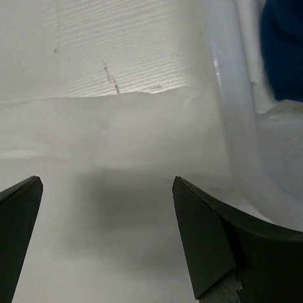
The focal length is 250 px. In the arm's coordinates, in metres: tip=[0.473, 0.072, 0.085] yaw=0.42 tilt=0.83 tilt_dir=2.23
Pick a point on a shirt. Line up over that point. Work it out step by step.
Shirt: pixel (297, 53)
Spot straight below the gripper: (129, 168)
Error right in the picture ≈ 0.098 m
Error up in the picture ≈ 0.070 m
Picture right, in the arm's axes = (cos(yaw), sin(yaw)) = (cos(0.42), sin(0.42)) = (0.913, 0.408)
Picture up, in the arm's axes = (-sin(yaw), cos(yaw)) = (-0.408, 0.913)
Move = error right × picture right + error up × picture up = 0.098 × (0.913, 0.408) + 0.070 × (-0.408, 0.913) = (0.061, 0.104) m
Target = tip + move = (0.473, 0.072) + (0.061, 0.104) = (0.534, 0.176) m
Length of the move = √(0.061² + 0.104²) = 0.121 m
Lined up before the move (within 0.02 m)? 0.121 ≥ 0.02, so no
